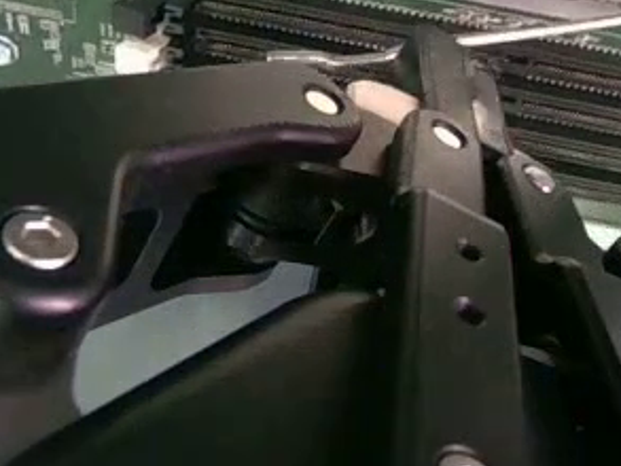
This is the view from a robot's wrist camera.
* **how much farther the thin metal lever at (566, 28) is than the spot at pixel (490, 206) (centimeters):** 5
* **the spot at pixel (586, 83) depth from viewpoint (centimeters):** 17
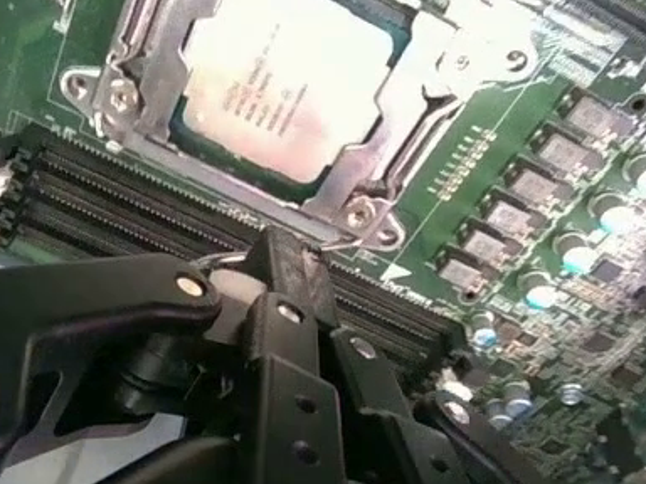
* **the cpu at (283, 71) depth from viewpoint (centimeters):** 17
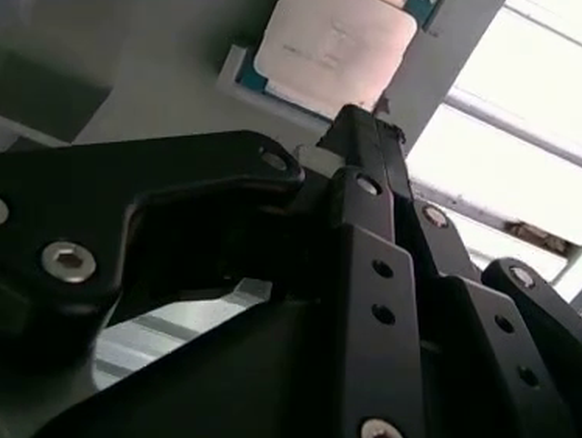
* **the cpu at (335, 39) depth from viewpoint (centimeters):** 19
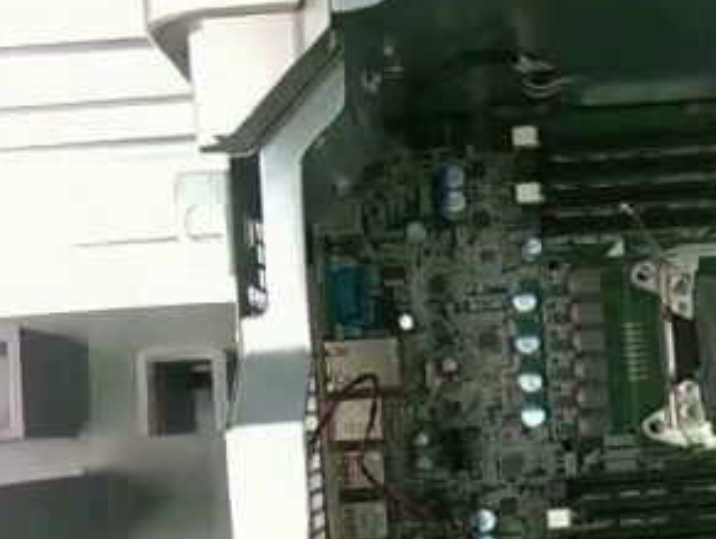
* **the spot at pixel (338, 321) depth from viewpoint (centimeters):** 36
